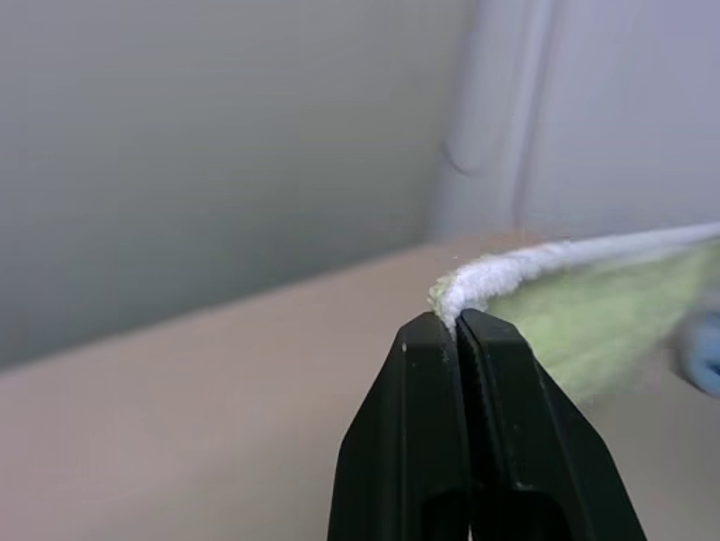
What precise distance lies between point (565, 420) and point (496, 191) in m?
0.917

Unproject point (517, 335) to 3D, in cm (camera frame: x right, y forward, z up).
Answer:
(2.3, 7.9, -0.9)

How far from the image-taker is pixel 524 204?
0.916 meters

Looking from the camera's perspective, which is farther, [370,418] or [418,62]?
[418,62]

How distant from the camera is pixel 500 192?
3.083 ft

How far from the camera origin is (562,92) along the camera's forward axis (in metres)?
0.838

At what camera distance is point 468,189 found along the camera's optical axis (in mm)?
979

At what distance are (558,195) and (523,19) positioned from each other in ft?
0.910

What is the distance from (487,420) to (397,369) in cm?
1.4

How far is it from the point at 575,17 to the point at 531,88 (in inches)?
4.52

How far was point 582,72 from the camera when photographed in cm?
81.7

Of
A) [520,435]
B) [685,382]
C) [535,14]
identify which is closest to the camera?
[520,435]

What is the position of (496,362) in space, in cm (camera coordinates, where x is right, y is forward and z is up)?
(1.8, 7.2, -1.2)

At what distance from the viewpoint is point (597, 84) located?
809 millimetres

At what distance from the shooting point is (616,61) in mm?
792

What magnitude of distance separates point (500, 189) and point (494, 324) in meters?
0.892

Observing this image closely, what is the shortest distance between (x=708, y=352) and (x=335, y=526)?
52.8 centimetres

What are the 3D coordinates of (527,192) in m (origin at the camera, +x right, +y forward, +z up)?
(0.277, 0.909, 0.128)

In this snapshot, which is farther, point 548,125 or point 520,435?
point 548,125

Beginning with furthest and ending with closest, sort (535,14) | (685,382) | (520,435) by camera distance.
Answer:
1. (535,14)
2. (685,382)
3. (520,435)

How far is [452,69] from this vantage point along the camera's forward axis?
90.2cm

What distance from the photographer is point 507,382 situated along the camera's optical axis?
0.069 metres

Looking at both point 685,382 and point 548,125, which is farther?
point 548,125
